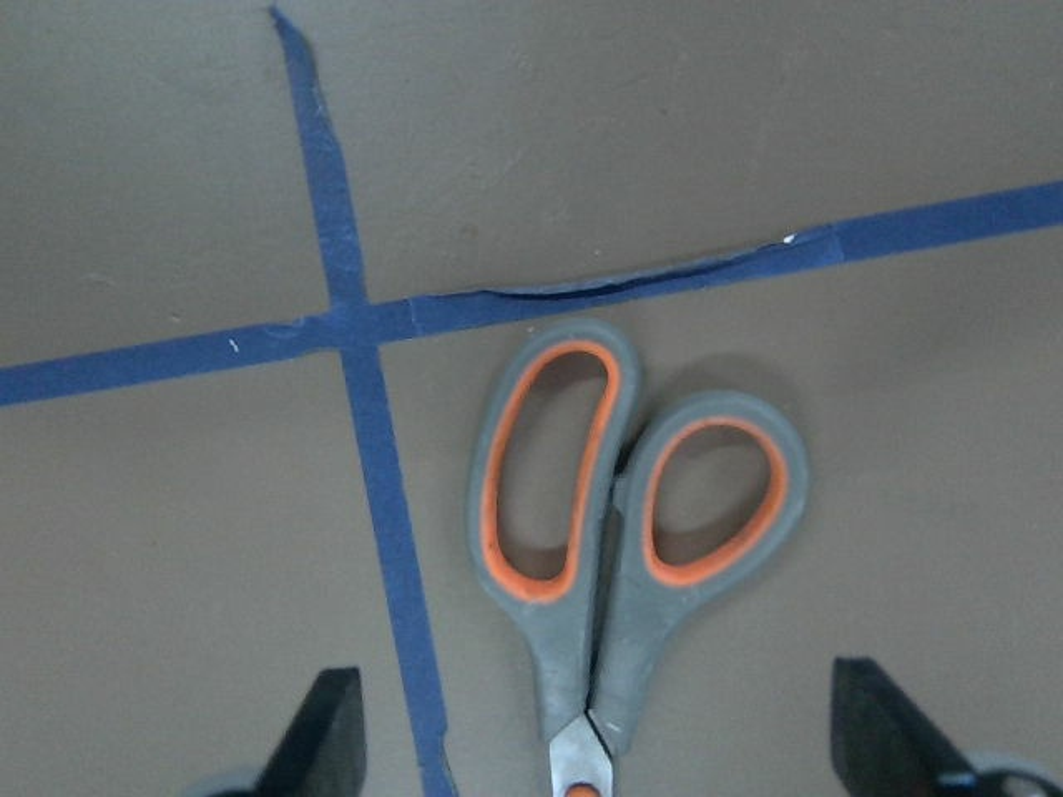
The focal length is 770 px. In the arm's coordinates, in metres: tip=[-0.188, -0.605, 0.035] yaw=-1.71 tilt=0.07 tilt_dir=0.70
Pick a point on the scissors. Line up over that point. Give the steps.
Scissors: at (625, 548)
Where the gripper would land: (591, 630)
Error right in the image: about 0.009 m
Error up in the image: about 0.019 m
Image right, in the arm's axes = (cos(yaw), sin(yaw)) = (cos(-1.71), sin(-1.71)) = (-0.139, -0.990)
Image up, in the arm's axes = (-sin(yaw), cos(yaw)) = (0.990, -0.139)
Move = error right * image right + error up * image up = 0.009 * (-0.139, -0.990) + 0.019 * (0.990, -0.139) = (0.018, -0.012) m
New position = tip + move = (-0.188, -0.605) + (0.018, -0.012) = (-0.170, -0.617) m
Distance to move = sqrt(0.018^2 + (-0.012)^2) = 0.022 m
Lined up already (within 0.02 m)? 0.022 >= 0.02, so no
